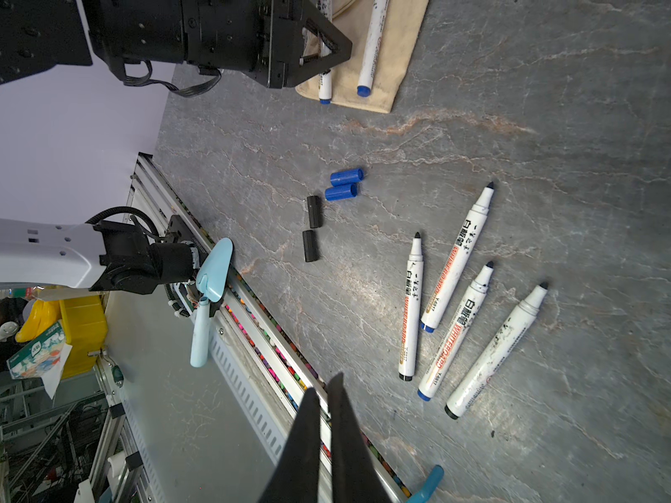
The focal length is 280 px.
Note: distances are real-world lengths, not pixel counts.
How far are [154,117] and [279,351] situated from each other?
0.550 meters

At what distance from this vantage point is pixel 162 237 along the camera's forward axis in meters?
0.548

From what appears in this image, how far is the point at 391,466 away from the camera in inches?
11.13

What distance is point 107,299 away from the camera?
72.3cm

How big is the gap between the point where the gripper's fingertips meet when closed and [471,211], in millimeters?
190

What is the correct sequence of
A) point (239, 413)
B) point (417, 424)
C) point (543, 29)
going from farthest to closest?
point (239, 413) → point (417, 424) → point (543, 29)

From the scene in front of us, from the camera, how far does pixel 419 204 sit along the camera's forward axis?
262 mm

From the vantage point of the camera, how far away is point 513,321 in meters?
0.213

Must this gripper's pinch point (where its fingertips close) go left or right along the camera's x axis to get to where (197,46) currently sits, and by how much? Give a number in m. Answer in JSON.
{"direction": "left", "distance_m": 0.099}

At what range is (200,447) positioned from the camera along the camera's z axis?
18.78 inches

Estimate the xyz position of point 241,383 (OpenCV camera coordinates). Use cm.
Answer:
(-13.8, 18.1, 41.3)

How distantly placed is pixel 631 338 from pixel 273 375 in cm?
35.0

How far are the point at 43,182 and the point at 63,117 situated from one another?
0.133m

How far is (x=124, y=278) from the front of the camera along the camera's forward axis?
0.356m

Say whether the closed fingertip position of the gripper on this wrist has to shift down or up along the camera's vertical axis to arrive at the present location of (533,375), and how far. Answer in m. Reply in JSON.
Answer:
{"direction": "down", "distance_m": 0.038}

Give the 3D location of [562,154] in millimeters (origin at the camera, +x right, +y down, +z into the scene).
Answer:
(160, -64, 204)

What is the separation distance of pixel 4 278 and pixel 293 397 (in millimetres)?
330

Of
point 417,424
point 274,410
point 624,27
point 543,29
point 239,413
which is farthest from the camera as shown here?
point 239,413

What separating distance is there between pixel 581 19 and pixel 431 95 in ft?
0.335

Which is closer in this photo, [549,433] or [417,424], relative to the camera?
[549,433]

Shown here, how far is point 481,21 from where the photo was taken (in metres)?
0.230

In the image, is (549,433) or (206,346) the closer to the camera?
(549,433)

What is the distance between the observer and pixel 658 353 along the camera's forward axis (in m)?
0.182

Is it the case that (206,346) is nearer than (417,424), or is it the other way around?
(417,424)

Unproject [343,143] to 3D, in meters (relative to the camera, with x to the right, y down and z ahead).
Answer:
(0.009, -0.111, 0.306)

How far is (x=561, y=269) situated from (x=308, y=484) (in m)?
0.223

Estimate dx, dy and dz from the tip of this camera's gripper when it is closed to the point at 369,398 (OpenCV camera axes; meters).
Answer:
(0.039, 0.093, 0.199)
